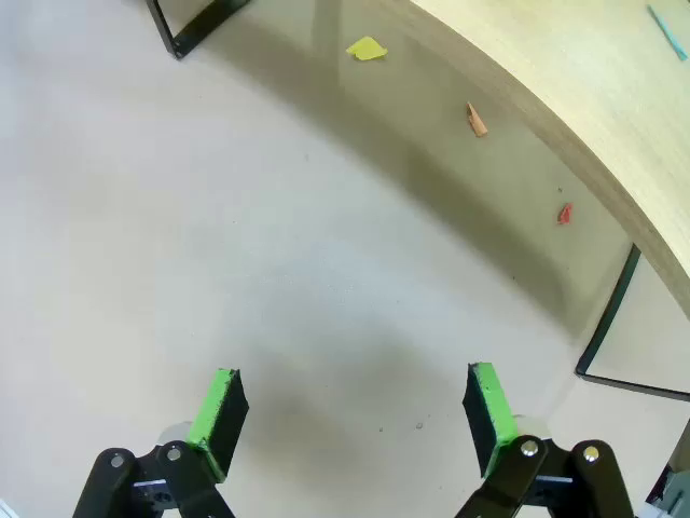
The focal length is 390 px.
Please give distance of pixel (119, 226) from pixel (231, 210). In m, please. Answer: 0.080
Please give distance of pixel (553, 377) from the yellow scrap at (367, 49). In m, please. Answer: 0.286
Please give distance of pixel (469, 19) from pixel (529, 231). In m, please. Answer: 0.205
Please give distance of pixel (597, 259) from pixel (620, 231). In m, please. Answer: 0.041
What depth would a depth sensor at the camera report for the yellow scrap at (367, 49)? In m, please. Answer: 0.264
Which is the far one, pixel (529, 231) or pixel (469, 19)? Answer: pixel (529, 231)
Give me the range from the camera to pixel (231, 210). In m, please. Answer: 0.243
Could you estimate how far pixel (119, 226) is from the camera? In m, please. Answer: 0.233
